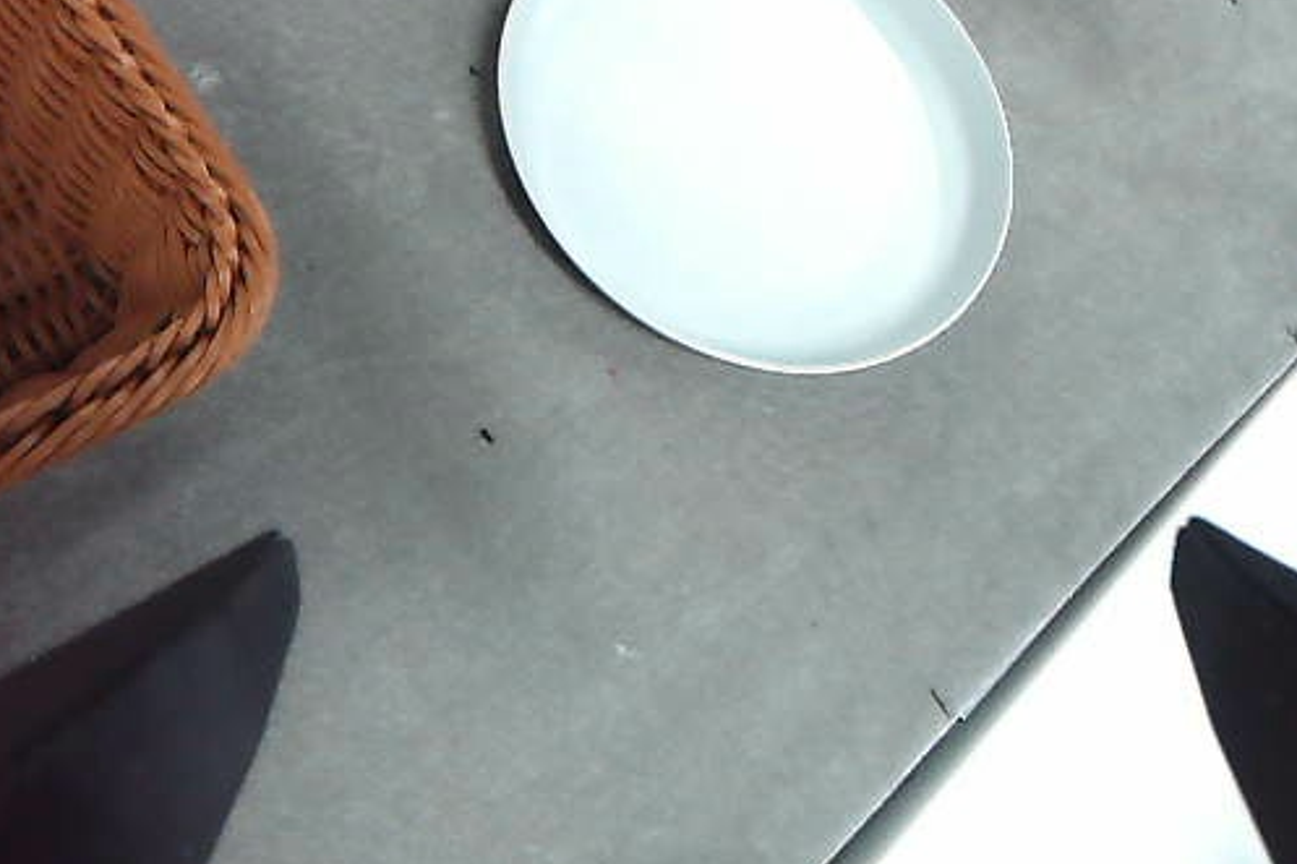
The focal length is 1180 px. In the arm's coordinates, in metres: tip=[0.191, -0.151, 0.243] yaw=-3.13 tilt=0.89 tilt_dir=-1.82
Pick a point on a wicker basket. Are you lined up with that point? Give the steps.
Wicker basket: at (79, 244)
Spot straight below the gripper: (494, 777)
Error right in the image ≈ -0.124 m
Error up in the image ≈ 0.126 m
Image right, in the arm's axes = (cos(yaw), sin(yaw)) = (cos(-3.13), sin(-3.13)) = (-1.000, -0.012)
Image up, in the arm's axes = (-sin(yaw), cos(yaw)) = (0.012, -1.000)
Move = error right × image right + error up × image up = -0.124 × (-1.000, -0.012) + 0.126 × (0.012, -1.000) = (0.126, -0.125) m
Goal = tip + move = (0.191, -0.151) + (0.126, -0.125) = (0.317, -0.276) m
Distance to move = √(0.126² + (-0.125)²) = 0.177 m
Lined up (within 0.02 m)? 0.177 ≥ 0.02, so no
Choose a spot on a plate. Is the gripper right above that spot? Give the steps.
Plate: at (758, 139)
Spot straight below the gripper: (494, 777)
Error right in the image ≈ 0.071 m
Error up in the image ≈ 0.207 m
Image right, in the arm's axes = (cos(yaw), sin(yaw)) = (cos(-3.13), sin(-3.13)) = (-1.000, -0.012)
Image up, in the arm's axes = (-sin(yaw), cos(yaw)) = (0.012, -1.000)
Move = error right × image right + error up × image up = 0.071 × (-1.000, -0.012) + 0.207 × (0.012, -1.000) = (-0.069, -0.208) m
Goal = tip + move = (0.191, -0.151) + (-0.069, -0.208) = (0.122, -0.359) m
Distance to move = √((-0.069)² + (-0.208)²) = 0.219 m
Lined up (within 0.02 m)? 0.219 ≥ 0.02, so no
